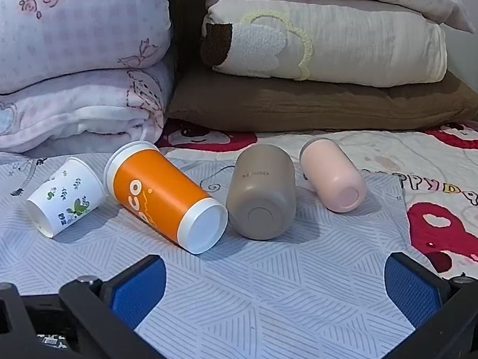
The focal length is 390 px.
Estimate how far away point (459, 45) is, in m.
1.260
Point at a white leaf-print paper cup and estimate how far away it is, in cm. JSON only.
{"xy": [74, 191], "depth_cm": 40.0}
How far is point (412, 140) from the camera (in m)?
0.753
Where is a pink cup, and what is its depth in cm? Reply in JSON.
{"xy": [337, 181], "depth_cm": 46.8}
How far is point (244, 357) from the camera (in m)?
0.289
